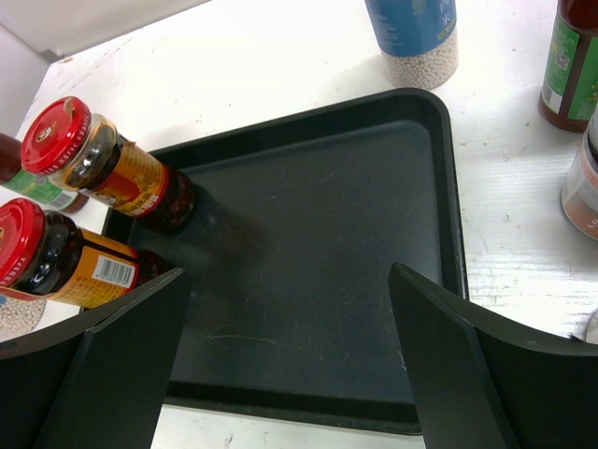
How far does pixel (52, 296) lie from the point of view of this shot? (Unit: centimetres)
=> Along the camera's viewing axis, pixel (52, 296) is 25.5 centimetres out.
What's the distance from my viewpoint to pixel (327, 247)? (Unit: centimetres)
=> Seen from the camera, pixel (327, 247) lies at a depth of 28.8 centimetres.
Is pixel (486, 329) nearer to the camera than pixel (576, 126), or the other way round?
=> Comparing pixel (576, 126) with pixel (486, 329), the nearer to the camera is pixel (486, 329).
Tell me which of pixel (199, 22) and pixel (220, 346) sits nearer to the lens.
=> Out of pixel (199, 22) and pixel (220, 346), closest to the camera is pixel (220, 346).
From where this photo was taken, how far away is pixel (306, 178)? (Unit: centimetres)
=> From where the picture was taken, pixel (306, 178) is about 32.2 centimetres away.
Pixel (199, 22) and pixel (306, 178): distance? (Unit: centimetres)
=> The distance of pixel (199, 22) from pixel (306, 178) is about 33.3 centimetres.
